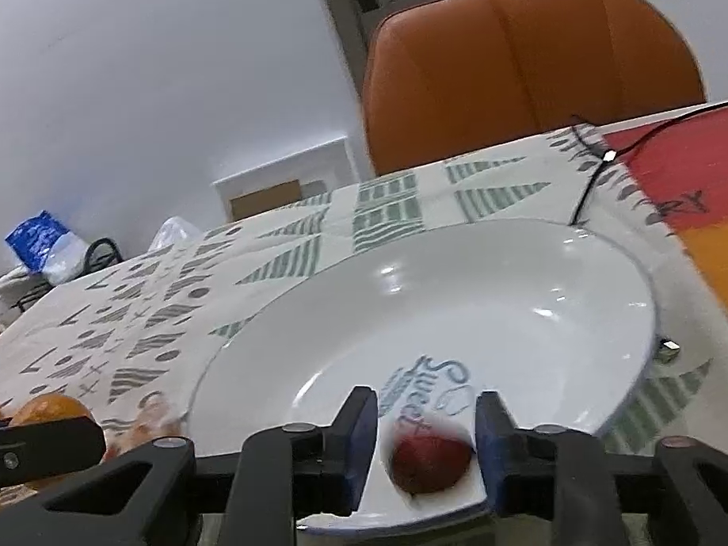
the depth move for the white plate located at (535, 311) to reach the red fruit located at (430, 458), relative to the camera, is closer
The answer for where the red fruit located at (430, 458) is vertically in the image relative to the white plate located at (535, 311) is down.
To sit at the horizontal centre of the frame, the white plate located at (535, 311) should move left.
